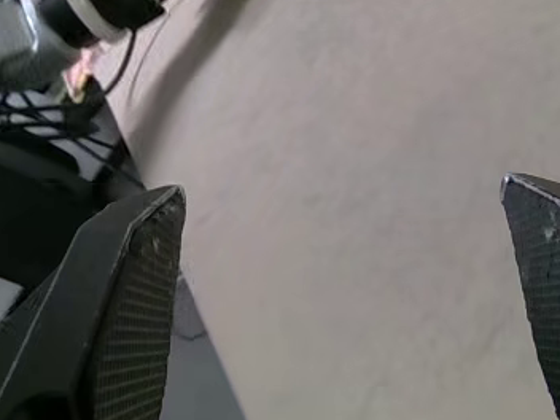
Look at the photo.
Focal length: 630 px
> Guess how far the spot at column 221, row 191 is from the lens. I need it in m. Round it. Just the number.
0.30
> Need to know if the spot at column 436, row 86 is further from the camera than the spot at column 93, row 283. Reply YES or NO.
YES
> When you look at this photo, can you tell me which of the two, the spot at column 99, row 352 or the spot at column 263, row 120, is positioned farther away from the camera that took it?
spot at column 263, row 120
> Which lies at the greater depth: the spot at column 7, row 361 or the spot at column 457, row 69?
spot at column 457, row 69
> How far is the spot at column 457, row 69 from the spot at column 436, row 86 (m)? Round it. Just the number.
0.01
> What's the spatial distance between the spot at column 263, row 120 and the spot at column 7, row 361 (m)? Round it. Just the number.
0.24
